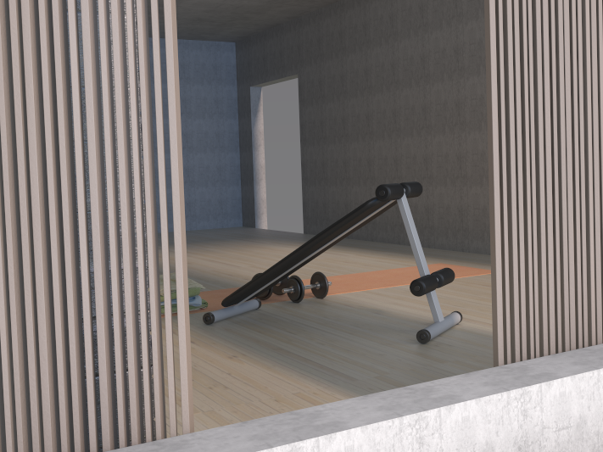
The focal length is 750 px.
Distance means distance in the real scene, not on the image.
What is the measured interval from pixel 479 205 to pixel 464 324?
10.2ft

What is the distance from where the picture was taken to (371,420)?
1714 mm

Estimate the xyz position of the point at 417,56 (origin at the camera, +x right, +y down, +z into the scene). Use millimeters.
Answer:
(1162, -1695, 7456)

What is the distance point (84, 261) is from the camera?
1.57 metres

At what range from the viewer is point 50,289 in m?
1.57

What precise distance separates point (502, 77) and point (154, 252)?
1109mm

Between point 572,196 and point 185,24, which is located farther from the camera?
point 185,24

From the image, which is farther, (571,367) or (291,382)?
(291,382)

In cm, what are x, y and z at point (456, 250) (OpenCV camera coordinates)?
(148, 23, 716)

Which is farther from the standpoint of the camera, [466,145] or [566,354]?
[466,145]

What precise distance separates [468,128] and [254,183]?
4.66 meters

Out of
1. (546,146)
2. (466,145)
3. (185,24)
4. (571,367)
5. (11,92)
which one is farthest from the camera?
(185,24)

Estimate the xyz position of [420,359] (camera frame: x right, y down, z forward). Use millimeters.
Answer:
(511, 572, 3249)

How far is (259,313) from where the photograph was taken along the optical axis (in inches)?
174

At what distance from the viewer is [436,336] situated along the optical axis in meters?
3.61

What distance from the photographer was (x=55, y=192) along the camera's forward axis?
5.05 ft

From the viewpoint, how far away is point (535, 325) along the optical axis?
7.29ft

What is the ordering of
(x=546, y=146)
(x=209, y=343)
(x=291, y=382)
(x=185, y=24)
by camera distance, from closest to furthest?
(x=546, y=146), (x=291, y=382), (x=209, y=343), (x=185, y=24)

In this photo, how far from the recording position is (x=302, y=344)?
360 centimetres

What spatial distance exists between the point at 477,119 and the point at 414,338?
3638 mm

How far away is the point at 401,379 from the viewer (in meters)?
2.95

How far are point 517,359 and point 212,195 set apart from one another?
920cm

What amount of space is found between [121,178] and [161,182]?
0.09m
